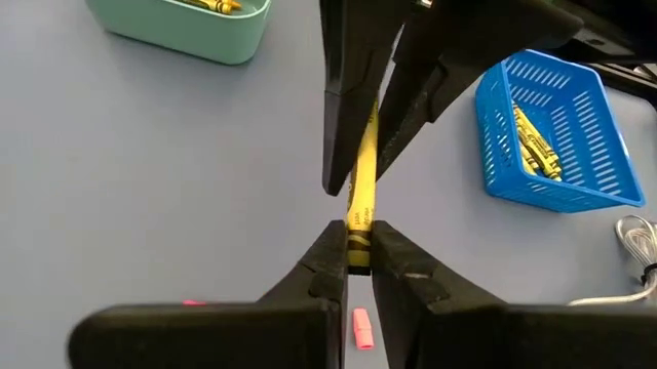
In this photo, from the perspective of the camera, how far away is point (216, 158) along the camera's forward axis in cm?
25.7

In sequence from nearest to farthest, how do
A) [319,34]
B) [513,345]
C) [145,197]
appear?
[513,345] < [145,197] < [319,34]

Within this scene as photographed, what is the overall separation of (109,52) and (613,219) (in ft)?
1.586

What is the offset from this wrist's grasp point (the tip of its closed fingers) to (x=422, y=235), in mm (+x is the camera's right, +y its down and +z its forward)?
(64, 22, 157)

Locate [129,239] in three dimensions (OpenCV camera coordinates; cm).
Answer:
(-13.0, 3.6, 21.7)

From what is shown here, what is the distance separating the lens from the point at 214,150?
0.260 meters

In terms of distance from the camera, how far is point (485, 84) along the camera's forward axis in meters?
0.326

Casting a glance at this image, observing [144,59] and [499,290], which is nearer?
[499,290]

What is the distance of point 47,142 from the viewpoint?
233 mm

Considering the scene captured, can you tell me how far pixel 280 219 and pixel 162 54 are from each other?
0.598ft

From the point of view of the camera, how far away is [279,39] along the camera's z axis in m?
0.330

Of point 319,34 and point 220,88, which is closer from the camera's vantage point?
point 220,88

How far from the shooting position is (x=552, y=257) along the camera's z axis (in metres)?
0.285

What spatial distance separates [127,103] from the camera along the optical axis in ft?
0.859

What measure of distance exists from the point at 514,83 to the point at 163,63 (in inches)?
13.33

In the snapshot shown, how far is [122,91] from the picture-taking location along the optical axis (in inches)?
10.43

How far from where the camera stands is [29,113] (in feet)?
0.789

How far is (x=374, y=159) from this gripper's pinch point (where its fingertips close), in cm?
2.7

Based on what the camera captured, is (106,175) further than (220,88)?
No

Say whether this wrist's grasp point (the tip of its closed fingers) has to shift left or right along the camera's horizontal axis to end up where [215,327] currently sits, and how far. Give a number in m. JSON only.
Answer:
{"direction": "left", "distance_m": 0.023}

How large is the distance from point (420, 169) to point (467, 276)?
96 millimetres

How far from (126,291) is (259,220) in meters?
0.092

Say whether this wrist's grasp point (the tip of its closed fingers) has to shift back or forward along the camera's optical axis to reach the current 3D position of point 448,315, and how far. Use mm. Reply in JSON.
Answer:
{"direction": "back", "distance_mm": 55}

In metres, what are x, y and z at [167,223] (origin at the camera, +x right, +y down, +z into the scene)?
(-0.110, 0.027, 0.227)

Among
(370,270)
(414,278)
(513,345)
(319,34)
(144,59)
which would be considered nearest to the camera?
(513,345)

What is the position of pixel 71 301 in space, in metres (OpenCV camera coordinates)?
(-0.151, 0.069, 0.195)

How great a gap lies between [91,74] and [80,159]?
8.0cm
